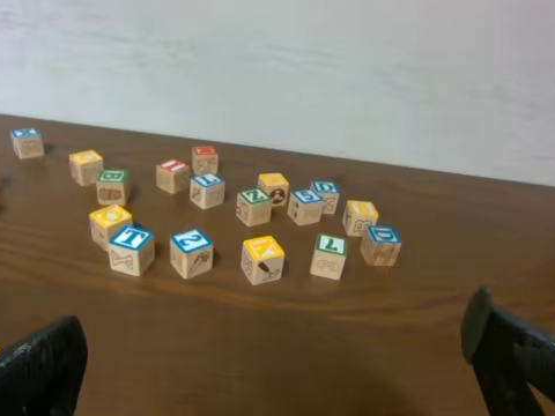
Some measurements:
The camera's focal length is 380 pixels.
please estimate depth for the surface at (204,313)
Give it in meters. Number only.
0.308

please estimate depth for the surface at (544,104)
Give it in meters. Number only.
0.563

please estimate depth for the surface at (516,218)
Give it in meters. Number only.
0.520

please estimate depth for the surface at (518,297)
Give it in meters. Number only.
0.379

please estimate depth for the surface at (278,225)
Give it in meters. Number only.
0.429

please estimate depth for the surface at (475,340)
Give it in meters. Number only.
0.092

